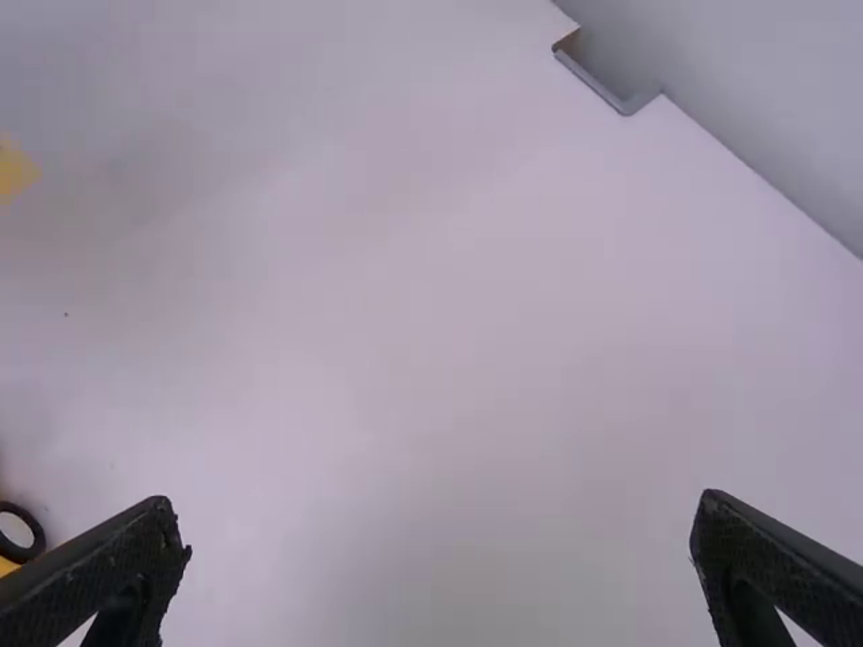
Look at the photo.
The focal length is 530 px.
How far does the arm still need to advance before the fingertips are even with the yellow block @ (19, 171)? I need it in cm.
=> 20.0 centimeters.
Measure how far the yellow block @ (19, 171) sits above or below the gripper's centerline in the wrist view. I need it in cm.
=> 2.9 centimeters up.
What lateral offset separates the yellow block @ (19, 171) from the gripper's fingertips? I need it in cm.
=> 21.0 centimeters left.
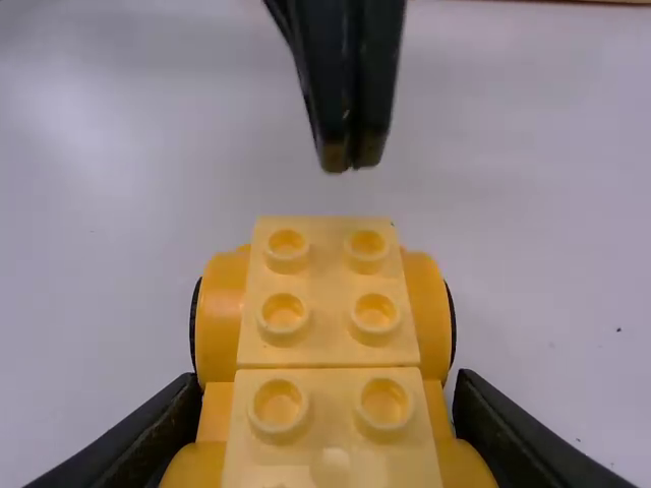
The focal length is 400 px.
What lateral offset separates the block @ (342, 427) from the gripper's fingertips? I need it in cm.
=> 0.2 centimeters right.
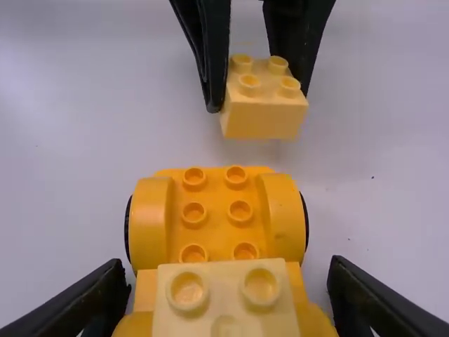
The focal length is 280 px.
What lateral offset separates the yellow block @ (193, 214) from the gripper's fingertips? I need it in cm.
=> 1.2 centimeters left.
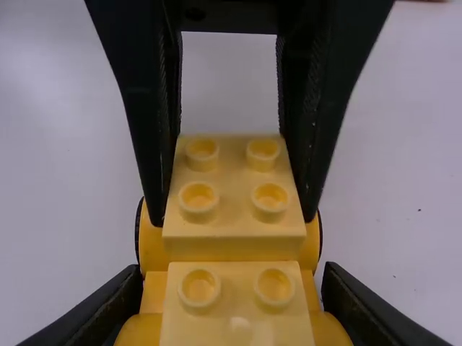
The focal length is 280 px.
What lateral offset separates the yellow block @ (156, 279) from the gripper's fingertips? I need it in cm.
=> 2.4 centimeters left.
